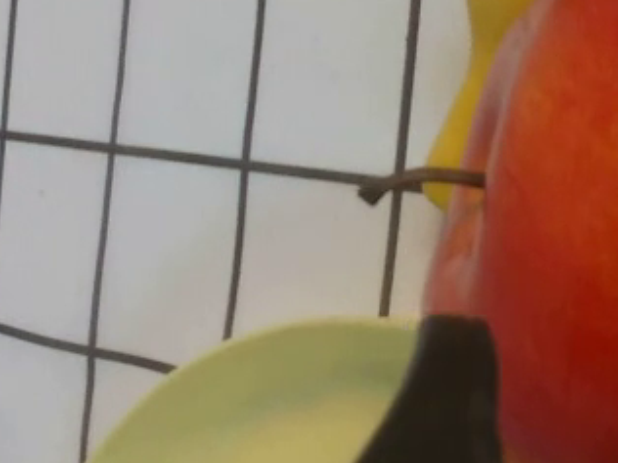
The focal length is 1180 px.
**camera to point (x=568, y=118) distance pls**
The camera is 135 mm from point (x=568, y=118).

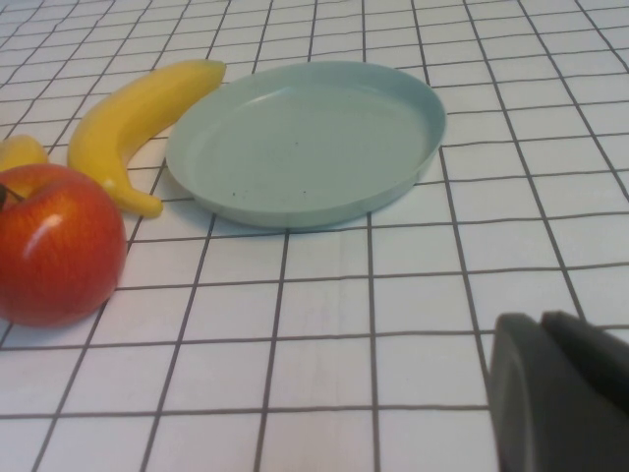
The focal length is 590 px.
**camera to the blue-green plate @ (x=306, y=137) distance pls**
The camera is 417 mm from the blue-green plate @ (x=306, y=137).

